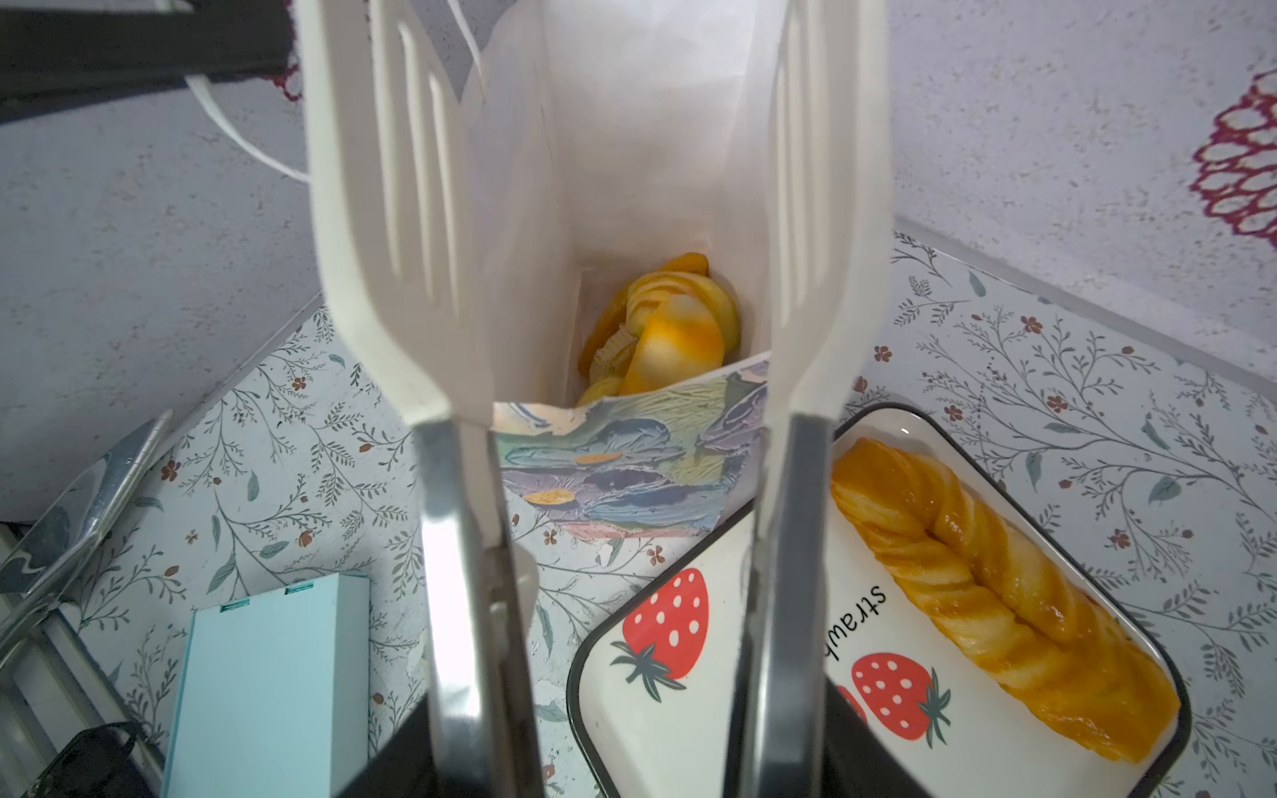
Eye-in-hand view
How wide is the croissant @ <968, 569>, so I know how far to open the claw? -> 0.088 m.
Depth estimate for the tray @ <649, 724>, please. -> 0.307 m.
